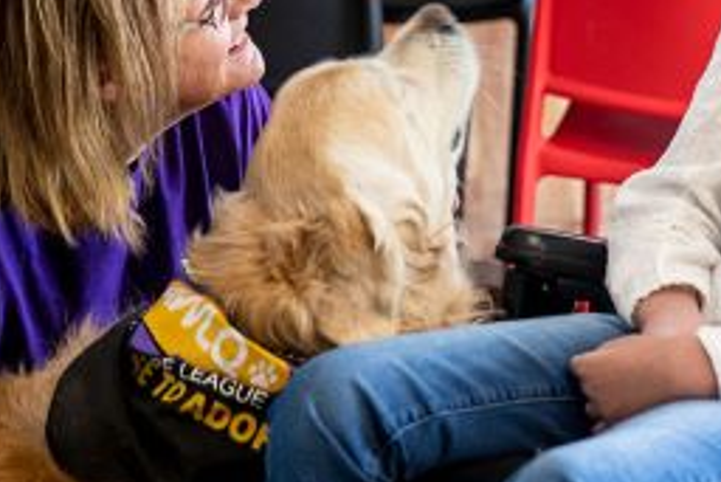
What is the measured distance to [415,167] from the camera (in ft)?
6.20

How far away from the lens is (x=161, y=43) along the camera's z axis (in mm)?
1992

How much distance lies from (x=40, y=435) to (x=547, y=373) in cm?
45

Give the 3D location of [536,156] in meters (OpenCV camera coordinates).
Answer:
(0.25, -0.12, 2.94)

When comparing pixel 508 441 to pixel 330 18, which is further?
pixel 330 18

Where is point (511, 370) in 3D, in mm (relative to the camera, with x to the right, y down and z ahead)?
(133, 114, 1825)

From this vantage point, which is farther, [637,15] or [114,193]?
[637,15]

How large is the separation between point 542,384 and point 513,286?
0.66 feet

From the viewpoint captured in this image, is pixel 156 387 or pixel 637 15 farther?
pixel 637 15

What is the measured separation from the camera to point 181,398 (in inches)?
69.7

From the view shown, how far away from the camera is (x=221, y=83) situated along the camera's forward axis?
2063 millimetres

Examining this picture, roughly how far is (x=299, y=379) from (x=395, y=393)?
0.08 metres

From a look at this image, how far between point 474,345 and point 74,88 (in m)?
0.45

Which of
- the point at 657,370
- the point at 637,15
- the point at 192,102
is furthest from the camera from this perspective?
the point at 637,15

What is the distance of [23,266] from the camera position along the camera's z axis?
209cm

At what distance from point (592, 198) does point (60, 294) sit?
58.8 inches

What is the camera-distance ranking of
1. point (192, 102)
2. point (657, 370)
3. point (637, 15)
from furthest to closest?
point (637, 15), point (192, 102), point (657, 370)

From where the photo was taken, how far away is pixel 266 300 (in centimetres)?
181

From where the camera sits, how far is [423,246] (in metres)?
1.89

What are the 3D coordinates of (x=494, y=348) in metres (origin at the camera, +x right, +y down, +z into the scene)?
(0.12, 0.09, 1.84)

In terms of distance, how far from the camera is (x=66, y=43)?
76.7 inches

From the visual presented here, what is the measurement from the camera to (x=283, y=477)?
1.70m

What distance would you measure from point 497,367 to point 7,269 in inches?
20.9
